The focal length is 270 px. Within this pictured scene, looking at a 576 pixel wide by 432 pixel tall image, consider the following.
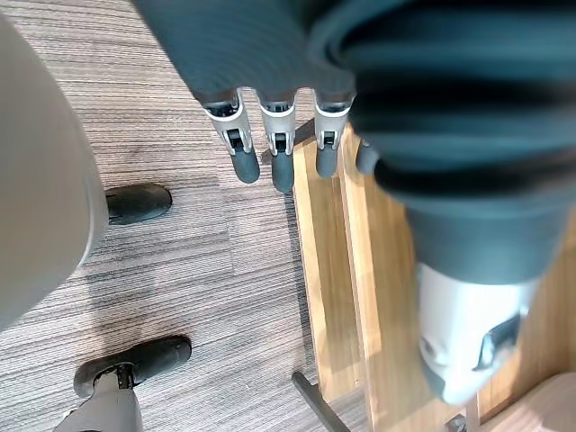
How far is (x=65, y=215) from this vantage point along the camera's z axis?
168mm

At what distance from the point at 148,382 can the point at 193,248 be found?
10.42 inches

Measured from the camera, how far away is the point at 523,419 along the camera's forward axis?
223mm

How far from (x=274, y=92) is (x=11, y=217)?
0.495 feet

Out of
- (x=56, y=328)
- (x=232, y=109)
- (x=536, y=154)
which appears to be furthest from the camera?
(x=56, y=328)

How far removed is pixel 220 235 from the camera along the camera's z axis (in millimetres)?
550

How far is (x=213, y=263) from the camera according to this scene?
54.8cm

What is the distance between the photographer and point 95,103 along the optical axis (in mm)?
454

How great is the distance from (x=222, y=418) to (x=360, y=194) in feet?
1.816

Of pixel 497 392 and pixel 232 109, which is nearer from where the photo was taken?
pixel 232 109

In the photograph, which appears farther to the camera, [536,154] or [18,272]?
[18,272]

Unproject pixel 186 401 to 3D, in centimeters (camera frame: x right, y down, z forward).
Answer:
(-22.0, 35.6, 54.0)

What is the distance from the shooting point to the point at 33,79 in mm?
146

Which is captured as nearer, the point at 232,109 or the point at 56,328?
the point at 232,109

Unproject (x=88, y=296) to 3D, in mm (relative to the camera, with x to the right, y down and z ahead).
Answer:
(-358, 124, 463)

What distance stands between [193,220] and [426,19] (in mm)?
538

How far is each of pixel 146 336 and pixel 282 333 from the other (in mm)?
278

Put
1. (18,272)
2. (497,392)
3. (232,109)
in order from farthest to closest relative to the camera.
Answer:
(497,392) → (18,272) → (232,109)

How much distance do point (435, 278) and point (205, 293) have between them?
549mm

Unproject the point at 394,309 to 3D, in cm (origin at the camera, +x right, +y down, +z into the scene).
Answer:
(13.9, 11.9, 37.8)

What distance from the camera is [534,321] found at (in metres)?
0.249

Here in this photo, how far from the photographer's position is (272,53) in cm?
5.6

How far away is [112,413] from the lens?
32.3cm
